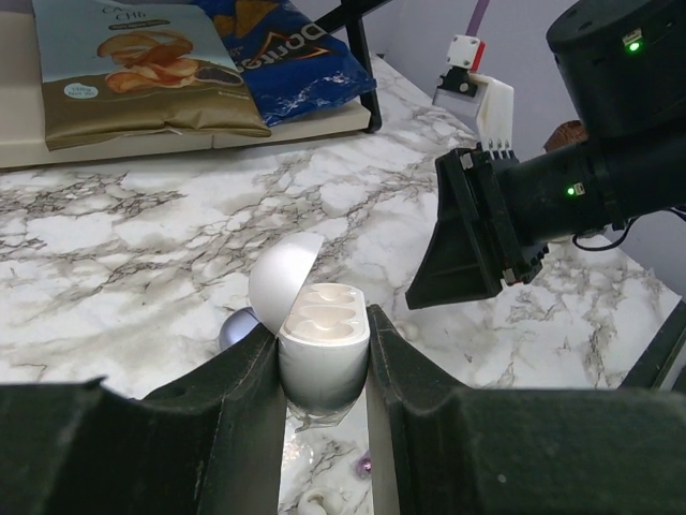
- the spot at (530, 241) z distance from camera: 28 centimetres
- depth at the spot at (170, 171): 41 centimetres
- distance the spot at (530, 241) to the spot at (647, 373): 30 centimetres
- range offset the spot at (510, 34) behind the spot at (161, 103): 31 centimetres
- the spot at (647, 373) depth (from camera): 45 centimetres
- farther target (the spot at (515, 436), the spot at (566, 294)): the spot at (566, 294)
